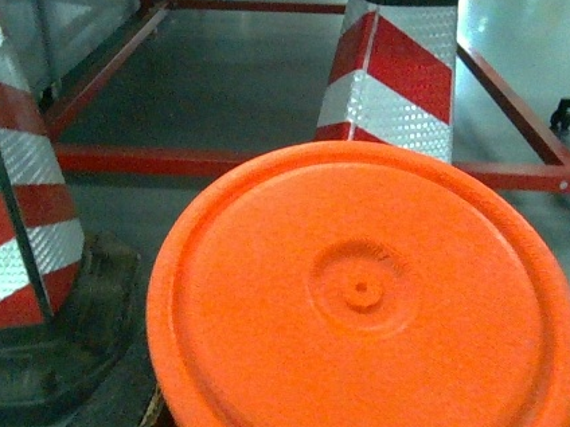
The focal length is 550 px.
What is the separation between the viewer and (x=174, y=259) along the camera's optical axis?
6.6cm

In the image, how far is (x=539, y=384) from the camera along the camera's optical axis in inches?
2.45

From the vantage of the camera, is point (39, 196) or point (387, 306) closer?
point (387, 306)

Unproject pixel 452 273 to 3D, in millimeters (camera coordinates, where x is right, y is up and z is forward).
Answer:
(20, -7, 66)

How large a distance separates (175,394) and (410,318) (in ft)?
0.093

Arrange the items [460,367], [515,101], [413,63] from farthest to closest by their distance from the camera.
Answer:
[515,101] > [413,63] > [460,367]

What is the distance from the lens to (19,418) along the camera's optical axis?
69.2 centimetres

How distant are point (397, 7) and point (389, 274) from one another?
0.592 m

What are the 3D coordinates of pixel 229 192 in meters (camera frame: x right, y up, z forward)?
(-0.007, 0.003, 0.069)

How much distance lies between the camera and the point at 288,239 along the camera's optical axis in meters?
0.066

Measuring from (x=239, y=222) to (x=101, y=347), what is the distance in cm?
75.0

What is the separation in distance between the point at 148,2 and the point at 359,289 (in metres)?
2.351

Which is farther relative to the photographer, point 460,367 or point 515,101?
point 515,101

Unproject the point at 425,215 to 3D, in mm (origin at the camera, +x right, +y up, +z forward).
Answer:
(17, 0, 67)

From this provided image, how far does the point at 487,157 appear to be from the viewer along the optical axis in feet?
4.602

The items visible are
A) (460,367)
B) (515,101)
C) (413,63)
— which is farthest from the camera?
(515,101)

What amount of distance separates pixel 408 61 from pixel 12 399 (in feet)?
2.091

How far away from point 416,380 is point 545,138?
127.3 cm

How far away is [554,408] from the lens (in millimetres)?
61

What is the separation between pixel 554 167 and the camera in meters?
1.075

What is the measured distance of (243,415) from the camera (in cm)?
6.0

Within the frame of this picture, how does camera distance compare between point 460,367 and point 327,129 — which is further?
point 327,129

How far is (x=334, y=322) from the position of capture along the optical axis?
0.064 meters
